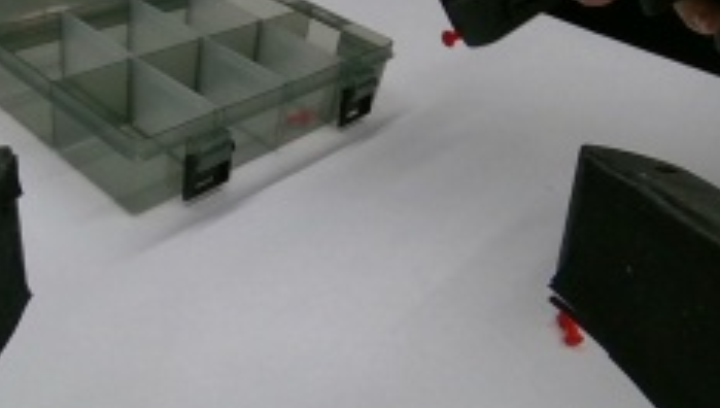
<question>Give me the range from the camera to the spot at (180, 400). A rough figure will do. Answer in a sentence.</question>
<answer>The depth of the spot at (180, 400) is 222 mm.</answer>
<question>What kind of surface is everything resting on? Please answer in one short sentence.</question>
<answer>Everything rests on a plain, smooth white surface.</answer>
<question>From the small red pin @ (449, 38), how far is the spot at (585, 137)? A rough figure will do. Answer in a sentence.</question>
<answer>The real-world distance between the small red pin @ (449, 38) and the spot at (585, 137) is approximately 201 mm.</answer>
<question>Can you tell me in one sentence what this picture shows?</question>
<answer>A clear, greyish plastic box with compartments and black latches sits on a white surface, with small red pins and dark gripper parts around it.</answer>
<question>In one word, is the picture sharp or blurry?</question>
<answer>Blurry</answer>
<question>is the small red pin @ (449, 38) closer than 500 mm to the camera</question>
<answer>Yes</answer>
<question>What's the depth of the spot at (236, 63) in this frame? A rough figure will do. Answer in a sentence.</question>
<answer>Looking through the camera, the spot at (236, 63) is about 348 mm away.</answer>
